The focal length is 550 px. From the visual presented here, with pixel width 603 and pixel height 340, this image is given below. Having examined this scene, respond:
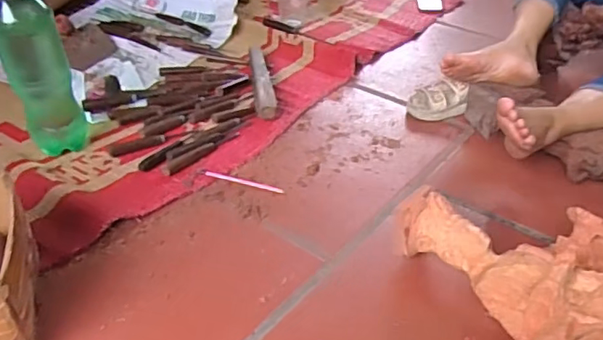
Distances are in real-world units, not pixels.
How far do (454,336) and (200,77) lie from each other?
91.0 centimetres

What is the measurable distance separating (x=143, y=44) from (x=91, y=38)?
13.4 cm

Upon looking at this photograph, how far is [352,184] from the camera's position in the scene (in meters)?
1.033

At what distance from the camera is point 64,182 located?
3.334 ft

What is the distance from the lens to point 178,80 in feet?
4.474

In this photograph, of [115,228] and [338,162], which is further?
[338,162]

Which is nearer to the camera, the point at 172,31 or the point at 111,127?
the point at 111,127

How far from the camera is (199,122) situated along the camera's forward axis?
1.196 meters

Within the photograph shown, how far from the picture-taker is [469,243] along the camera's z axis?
755 millimetres

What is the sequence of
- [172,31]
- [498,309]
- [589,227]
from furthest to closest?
[172,31] → [589,227] → [498,309]

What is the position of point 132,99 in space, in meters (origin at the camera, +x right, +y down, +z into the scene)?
(-0.390, -0.161, 1.295)

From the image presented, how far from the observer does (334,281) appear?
31.93 inches

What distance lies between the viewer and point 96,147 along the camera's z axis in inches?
44.64

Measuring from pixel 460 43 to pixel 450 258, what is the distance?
107.2cm

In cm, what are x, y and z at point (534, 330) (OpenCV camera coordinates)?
(27.0, 18.6, 61.9)

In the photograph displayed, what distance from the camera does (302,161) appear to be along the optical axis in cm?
108.8

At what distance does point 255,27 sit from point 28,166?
2.689ft

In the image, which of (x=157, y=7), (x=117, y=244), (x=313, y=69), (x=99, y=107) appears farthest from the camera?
(x=157, y=7)

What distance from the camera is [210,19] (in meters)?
1.718

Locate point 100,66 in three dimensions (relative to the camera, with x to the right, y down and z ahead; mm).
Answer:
(-501, -258, 1407)

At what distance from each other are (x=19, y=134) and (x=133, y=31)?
1.845ft

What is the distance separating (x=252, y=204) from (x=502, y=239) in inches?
17.41

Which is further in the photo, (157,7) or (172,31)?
(157,7)
